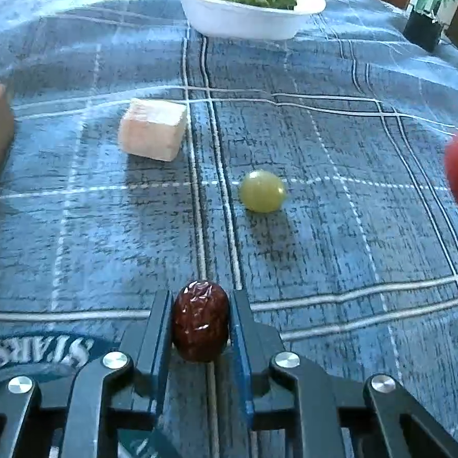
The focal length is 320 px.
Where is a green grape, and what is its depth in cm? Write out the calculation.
Position in the image: (262, 191)
Edges: (238, 191), (285, 191)
Apparent span = 285 − 238 = 47 px
Actual span ≈ 2.3 cm
Distance from the camera = focal length × actual span / apparent span = 320 × 2.3 / 47 = 15.7 cm
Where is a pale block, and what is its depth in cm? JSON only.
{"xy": [153, 129], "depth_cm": 15.7}
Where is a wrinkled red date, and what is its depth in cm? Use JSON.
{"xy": [201, 321], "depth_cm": 10.7}
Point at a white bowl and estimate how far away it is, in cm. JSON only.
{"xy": [246, 17], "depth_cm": 21.4}
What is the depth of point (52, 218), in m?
0.149
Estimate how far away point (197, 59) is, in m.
0.229
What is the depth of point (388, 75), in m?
0.250
